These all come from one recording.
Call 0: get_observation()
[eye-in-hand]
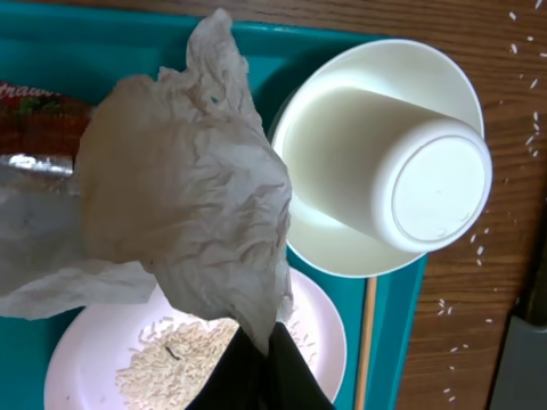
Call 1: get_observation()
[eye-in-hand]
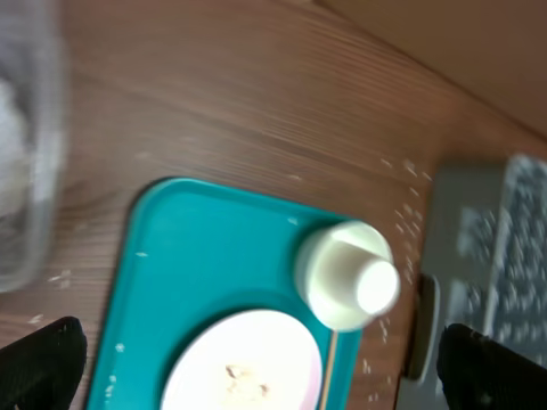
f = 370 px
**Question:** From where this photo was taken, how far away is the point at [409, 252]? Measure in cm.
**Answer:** 52.4

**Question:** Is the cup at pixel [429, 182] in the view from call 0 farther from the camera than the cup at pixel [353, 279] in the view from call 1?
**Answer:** no

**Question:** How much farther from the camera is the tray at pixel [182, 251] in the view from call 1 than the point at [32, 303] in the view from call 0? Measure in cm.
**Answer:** 20.8

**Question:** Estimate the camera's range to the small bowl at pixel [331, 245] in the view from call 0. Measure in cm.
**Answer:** 19.1

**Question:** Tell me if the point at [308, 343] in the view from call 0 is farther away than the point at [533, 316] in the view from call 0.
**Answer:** no

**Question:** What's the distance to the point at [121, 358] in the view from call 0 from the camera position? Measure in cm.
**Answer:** 21.9

